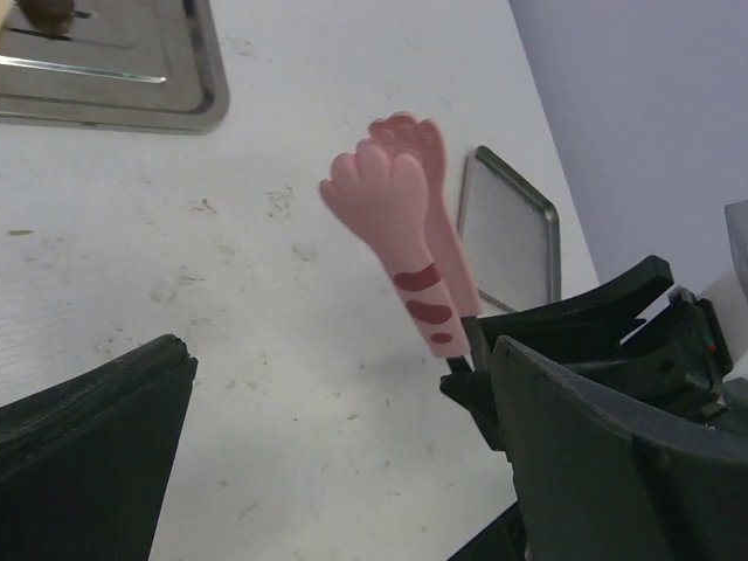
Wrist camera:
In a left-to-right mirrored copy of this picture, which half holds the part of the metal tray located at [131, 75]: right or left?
right
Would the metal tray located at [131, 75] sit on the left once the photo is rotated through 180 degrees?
no
